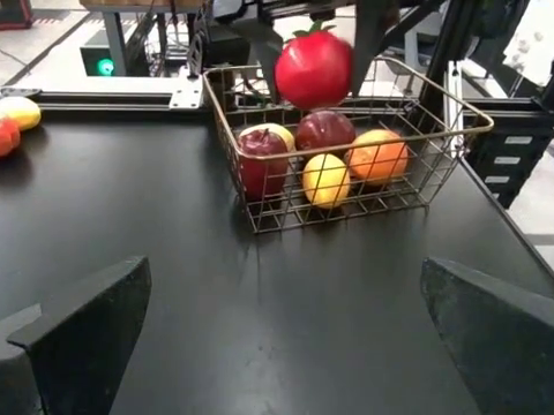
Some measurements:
<question>Compute the depth of pixel (285,146) in camera coordinates. Answer in cm. Just the number.</question>
<answer>44.8</answer>
<question>Between pixel (281,397) and pixel (14,47), what's closest to the camera?</question>
<answer>pixel (281,397)</answer>
<question>Is the separation between pixel (522,133) and the camera under 100 cm? Reply YES or NO.</question>
<answer>YES</answer>
<question>What's the as-the-crow-flies distance from pixel (522,133) to pixel (281,397)? Answer in cm. Just the number.</question>
<answer>63.4</answer>
<question>I want to know how far pixel (287,91) is from the camera. Answer in cm. Just the number.</question>
<answer>31.3</answer>
<question>What's the camera's distance to pixel (343,317)? Answer in cm. Just the number.</question>
<answer>35.2</answer>
<question>Quick one: depth of pixel (285,299)? Answer in cm. Just the number.</question>
<answer>36.3</answer>
<question>If you measured straight from pixel (14,47) to pixel (287,91) with a ruler, what would you get? Answer in cm. Just the number.</question>
<answer>412.3</answer>
